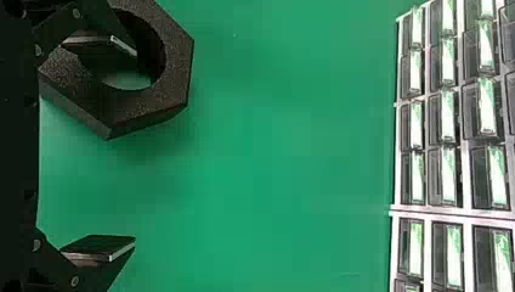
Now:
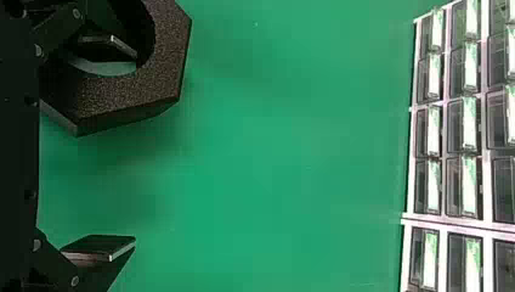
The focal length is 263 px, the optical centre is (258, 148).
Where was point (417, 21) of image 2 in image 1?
[399, 19]
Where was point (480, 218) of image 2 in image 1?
[460, 206]
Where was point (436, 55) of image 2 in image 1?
[417, 52]
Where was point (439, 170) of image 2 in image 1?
[422, 162]
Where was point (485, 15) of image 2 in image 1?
[460, 11]
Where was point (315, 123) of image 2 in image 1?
[298, 122]
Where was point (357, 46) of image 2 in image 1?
[338, 48]
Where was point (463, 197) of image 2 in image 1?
[443, 186]
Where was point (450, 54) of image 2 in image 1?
[429, 50]
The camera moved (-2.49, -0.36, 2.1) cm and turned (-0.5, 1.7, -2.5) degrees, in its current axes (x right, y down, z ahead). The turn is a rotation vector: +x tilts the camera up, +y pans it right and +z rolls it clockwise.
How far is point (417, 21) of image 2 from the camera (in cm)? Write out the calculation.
Same point in image 1: (399, 19)
Lens distortion: small
With the camera's turn undone = (399, 19) rotated by (0.5, -1.7, 2.5) degrees = (395, 24)
Disparity in x = 395 - 417 = -22 px
Pixels from centre = 395 - 258 = 137 px
Depth = (focal length * move right - pixels from centre * move ahead) / disparity = (263 * (-2.49) - 137 * 2.1) / (-22) = (-654.87 - 287.7) / (-22) = -942.57 / (-22) = 42.8 cm
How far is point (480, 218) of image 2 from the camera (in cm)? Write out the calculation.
Same point in image 1: (460, 206)
Lens distortion: small
With the camera's turn undone = (460, 206) rotated by (0.5, -1.7, 2.5) degrees = (445, 211)
Disparity in x = 445 - 480 = -35 px
Pixels from centre = 445 - 258 = 187 px
Depth = (focal length * move right - pixels from centre * move ahead) / disparity = (263 * (-2.49) - 187 * 2.1) / (-35) = (-654.87 - 392.7) / (-35) = -1047.57 / (-35) = 29.9 cm
